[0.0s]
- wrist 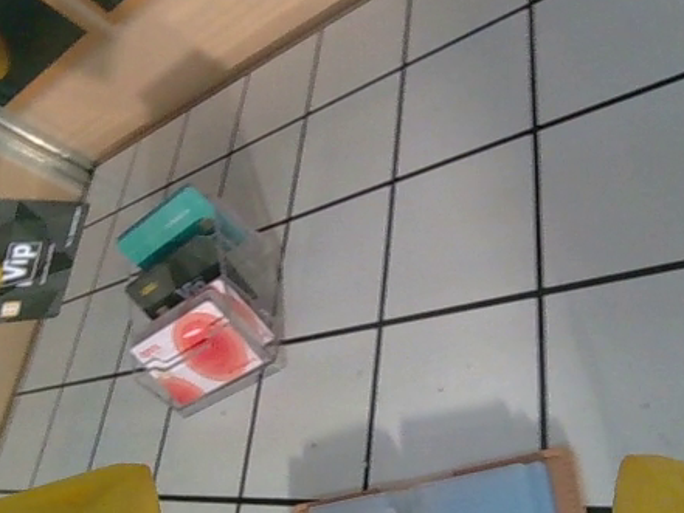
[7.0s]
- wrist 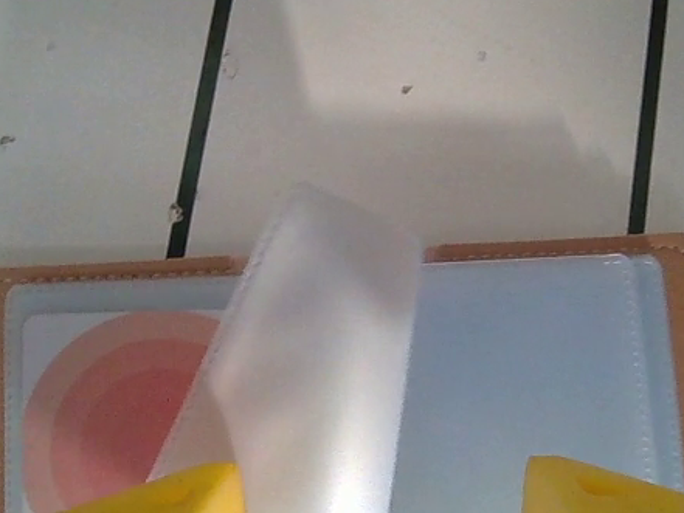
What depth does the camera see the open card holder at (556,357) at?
12.4 centimeters
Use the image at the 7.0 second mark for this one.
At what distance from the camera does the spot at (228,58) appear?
14.0 centimeters
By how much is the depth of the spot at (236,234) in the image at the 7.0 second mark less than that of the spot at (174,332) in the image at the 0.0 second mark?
27.4 centimeters
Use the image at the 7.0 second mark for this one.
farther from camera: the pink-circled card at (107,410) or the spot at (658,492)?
the pink-circled card at (107,410)
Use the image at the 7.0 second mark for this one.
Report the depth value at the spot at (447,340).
12.5 centimeters
